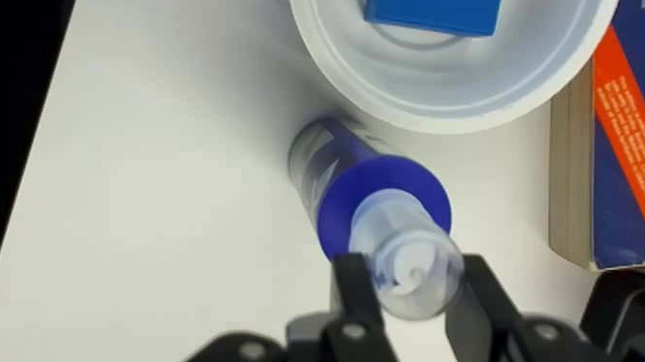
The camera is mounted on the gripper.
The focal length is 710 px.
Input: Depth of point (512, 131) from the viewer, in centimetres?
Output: The camera is 41.2cm from point (512, 131).
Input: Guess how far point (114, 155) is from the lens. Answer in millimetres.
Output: About 383mm.
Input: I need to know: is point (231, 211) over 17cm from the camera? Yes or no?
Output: yes
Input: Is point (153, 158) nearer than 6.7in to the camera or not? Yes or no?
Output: no
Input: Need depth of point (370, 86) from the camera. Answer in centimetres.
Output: About 34.4cm from the camera.
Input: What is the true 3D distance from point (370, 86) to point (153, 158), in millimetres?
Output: approx 128mm
